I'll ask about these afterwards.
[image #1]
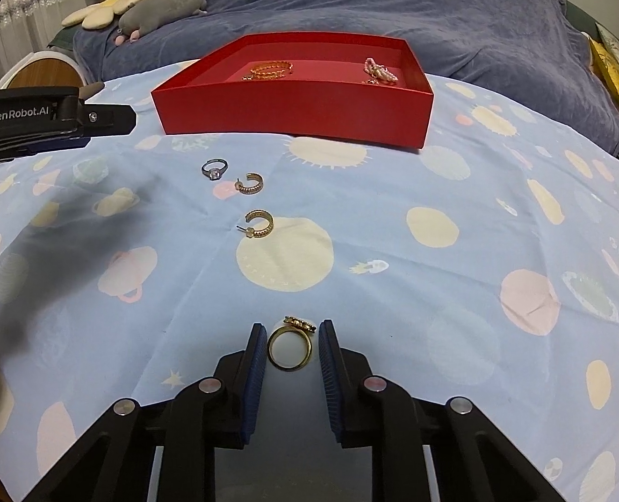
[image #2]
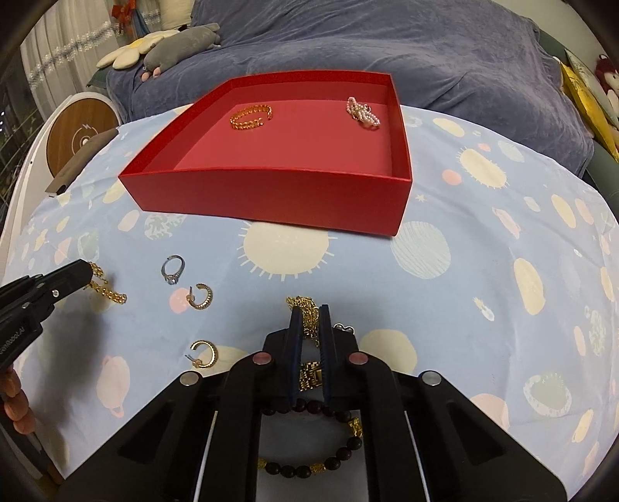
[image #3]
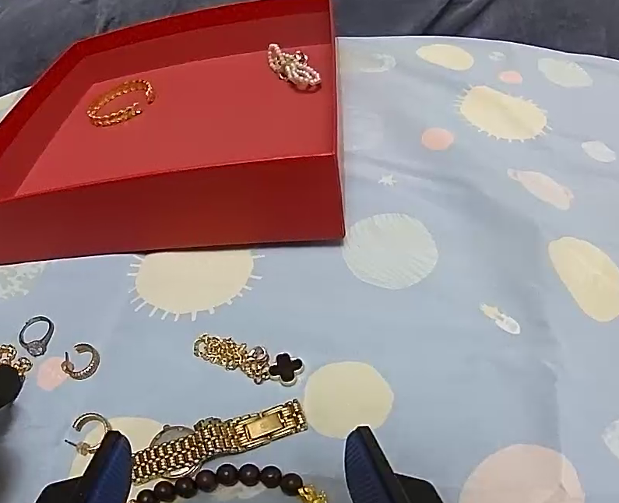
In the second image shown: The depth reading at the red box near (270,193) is 5.7 inches.
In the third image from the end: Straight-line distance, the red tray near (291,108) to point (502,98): 13.6 inches.
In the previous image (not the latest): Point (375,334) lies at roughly 4.9 inches from the camera.
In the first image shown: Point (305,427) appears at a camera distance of 4.0 inches.
